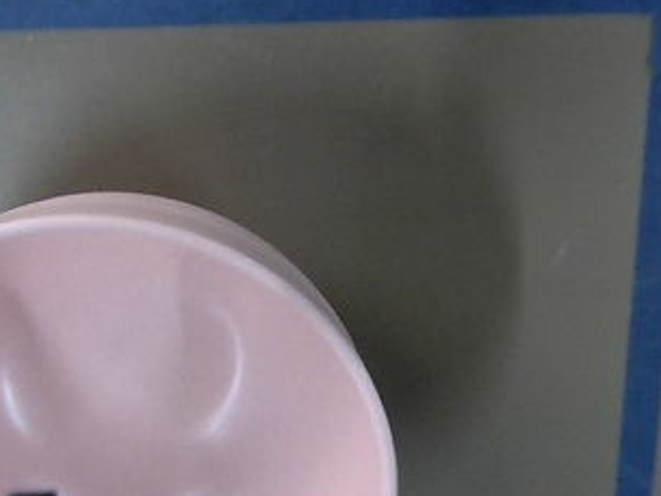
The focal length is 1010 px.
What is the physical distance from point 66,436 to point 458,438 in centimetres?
10.0

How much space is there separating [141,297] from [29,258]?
2.8 centimetres

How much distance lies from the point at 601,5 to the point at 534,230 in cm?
5.5

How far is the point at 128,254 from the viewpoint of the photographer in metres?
0.24

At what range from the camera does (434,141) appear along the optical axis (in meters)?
0.23

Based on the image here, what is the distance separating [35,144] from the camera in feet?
0.77

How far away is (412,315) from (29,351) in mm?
95

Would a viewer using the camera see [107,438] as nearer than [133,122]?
No

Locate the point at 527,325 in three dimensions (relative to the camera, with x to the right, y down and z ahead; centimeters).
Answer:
(4.9, 1.9, 25.5)

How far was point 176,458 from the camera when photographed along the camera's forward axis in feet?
0.86

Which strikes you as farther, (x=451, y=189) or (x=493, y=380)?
(x=493, y=380)

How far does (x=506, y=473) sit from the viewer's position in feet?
0.89

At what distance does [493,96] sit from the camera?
9.07 inches

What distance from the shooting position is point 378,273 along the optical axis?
248 mm

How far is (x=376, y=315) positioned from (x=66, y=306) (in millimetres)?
76

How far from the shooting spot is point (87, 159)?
0.24m

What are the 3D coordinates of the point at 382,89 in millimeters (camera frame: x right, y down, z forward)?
(12, -36, 229)

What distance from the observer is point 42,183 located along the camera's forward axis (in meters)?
0.24

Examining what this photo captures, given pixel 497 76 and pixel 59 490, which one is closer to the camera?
pixel 497 76

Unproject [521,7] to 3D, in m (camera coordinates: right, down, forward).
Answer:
(0.043, -0.054, 0.222)

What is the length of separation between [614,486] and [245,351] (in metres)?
0.10
